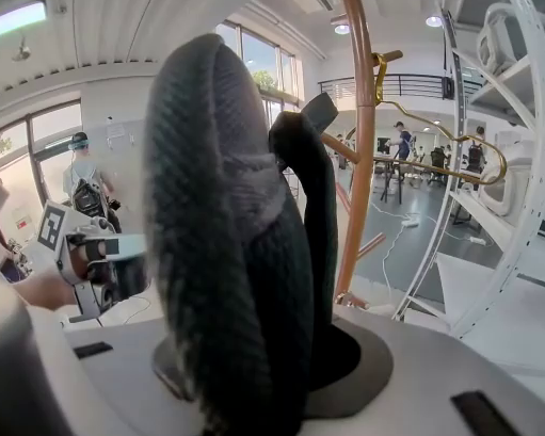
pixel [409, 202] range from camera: 231.0 centimetres.
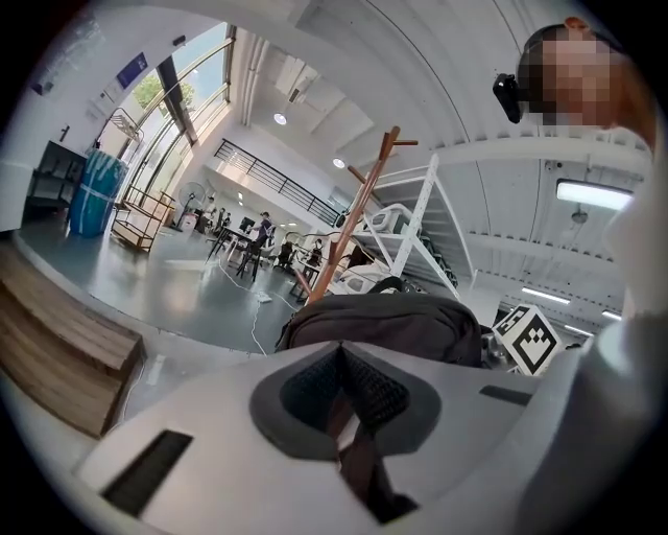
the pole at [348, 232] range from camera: 44.9 centimetres.
